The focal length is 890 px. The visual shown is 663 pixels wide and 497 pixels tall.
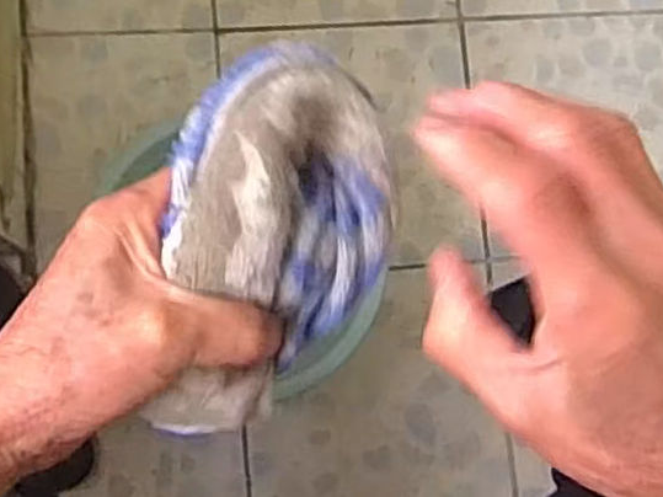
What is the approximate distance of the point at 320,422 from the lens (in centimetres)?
96.5

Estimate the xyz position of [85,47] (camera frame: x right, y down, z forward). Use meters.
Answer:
(-0.279, -0.228, 1.021)

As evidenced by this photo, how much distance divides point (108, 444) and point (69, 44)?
1.466 ft

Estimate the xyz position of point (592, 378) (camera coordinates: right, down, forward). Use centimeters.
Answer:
(7.5, 3.7, 25.5)

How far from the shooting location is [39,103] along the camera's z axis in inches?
39.66

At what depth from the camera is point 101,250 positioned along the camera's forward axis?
1.065 feet

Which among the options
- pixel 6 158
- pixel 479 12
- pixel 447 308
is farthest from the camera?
pixel 479 12

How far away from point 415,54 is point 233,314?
0.796 m

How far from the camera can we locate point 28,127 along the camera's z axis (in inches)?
39.55

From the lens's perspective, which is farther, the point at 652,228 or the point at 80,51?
the point at 80,51

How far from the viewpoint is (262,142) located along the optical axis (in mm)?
304

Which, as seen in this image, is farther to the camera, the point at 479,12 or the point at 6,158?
the point at 479,12

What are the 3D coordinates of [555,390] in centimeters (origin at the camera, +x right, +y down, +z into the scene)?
(6.9, 4.4, 27.1)

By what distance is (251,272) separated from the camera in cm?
31.8

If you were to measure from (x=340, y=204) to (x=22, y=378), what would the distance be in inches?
4.95

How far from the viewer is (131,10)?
104.2 cm

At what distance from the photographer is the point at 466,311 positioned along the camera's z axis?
287 millimetres

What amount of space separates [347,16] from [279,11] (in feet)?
0.266

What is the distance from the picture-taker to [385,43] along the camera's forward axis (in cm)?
106.4

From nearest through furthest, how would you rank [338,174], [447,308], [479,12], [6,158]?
1. [447,308]
2. [338,174]
3. [6,158]
4. [479,12]

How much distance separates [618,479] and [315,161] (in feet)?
0.488

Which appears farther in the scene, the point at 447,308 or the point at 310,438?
the point at 310,438

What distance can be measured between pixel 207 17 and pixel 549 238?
2.857 feet
